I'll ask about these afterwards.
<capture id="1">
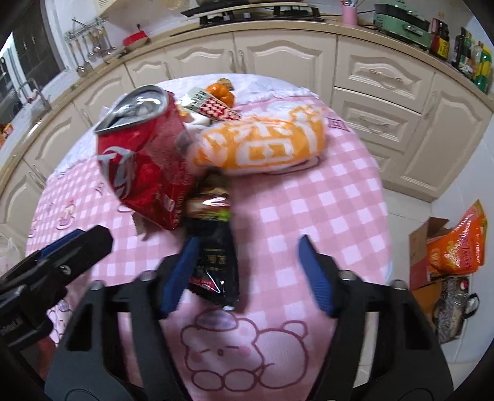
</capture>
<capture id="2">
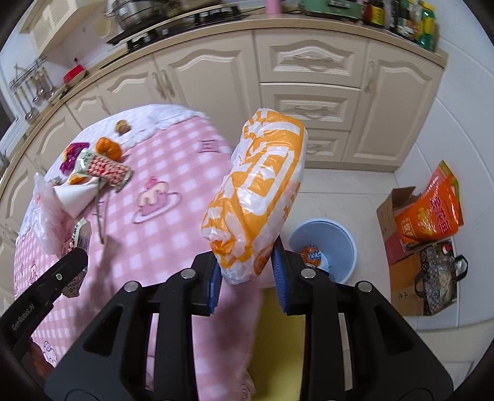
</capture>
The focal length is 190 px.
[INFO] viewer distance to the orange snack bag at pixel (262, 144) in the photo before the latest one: 13.3cm
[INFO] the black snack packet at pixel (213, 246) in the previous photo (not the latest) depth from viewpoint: 11.1cm
